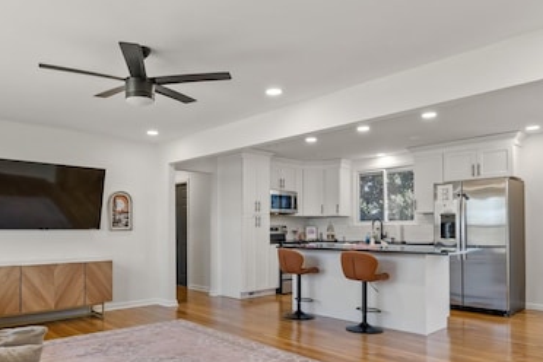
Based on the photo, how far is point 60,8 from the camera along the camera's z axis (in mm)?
2668

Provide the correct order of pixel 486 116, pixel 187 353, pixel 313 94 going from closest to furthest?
pixel 187 353 < pixel 313 94 < pixel 486 116

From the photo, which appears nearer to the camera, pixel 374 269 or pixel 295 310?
pixel 374 269

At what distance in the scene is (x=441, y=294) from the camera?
16.6 ft

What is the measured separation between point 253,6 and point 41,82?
233 cm

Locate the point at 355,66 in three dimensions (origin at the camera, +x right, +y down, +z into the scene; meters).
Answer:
(0.69, -0.95, 3.78)

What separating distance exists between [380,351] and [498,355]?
1056mm

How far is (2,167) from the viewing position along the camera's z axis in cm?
495

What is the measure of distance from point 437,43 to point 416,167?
401 cm

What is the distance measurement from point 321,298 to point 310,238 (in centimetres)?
305

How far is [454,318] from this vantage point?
5.64m

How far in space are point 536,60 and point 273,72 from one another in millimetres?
1920

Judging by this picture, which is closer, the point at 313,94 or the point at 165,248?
the point at 313,94

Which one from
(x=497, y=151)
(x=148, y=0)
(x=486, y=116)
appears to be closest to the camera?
(x=148, y=0)

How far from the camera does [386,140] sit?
6732mm

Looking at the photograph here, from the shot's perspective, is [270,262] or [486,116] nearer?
[486,116]

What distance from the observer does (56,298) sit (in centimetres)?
487

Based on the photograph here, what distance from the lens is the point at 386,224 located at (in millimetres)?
7999

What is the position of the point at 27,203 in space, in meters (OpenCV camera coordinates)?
(-3.16, 0.30, 5.14)

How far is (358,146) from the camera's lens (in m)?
7.15

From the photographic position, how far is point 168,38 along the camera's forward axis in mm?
3133

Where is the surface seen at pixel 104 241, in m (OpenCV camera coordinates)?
(-2.48, 0.90, 5.96)

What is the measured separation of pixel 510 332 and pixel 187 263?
5502mm
